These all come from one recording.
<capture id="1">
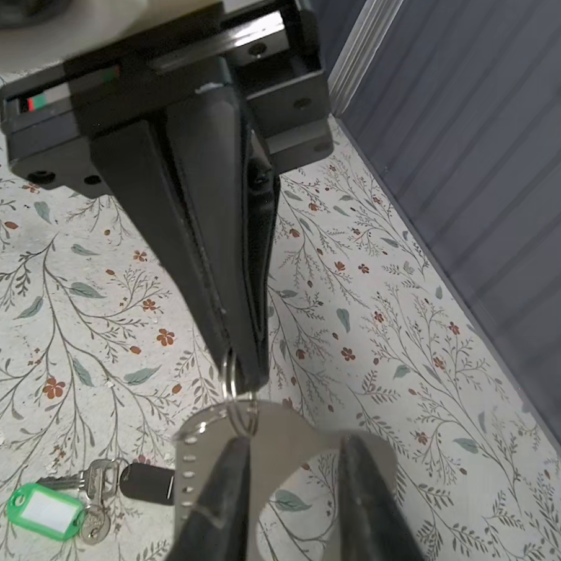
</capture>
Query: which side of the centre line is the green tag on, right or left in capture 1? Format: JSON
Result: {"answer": "left"}
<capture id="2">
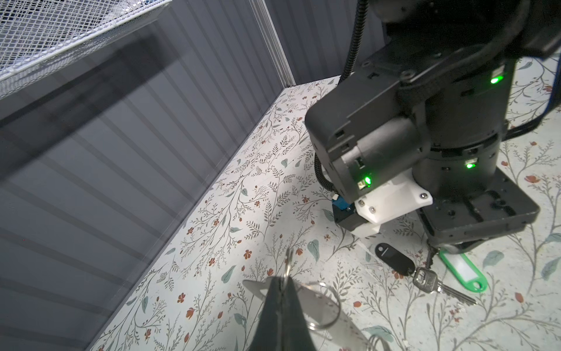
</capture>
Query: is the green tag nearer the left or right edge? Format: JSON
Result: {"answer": "right"}
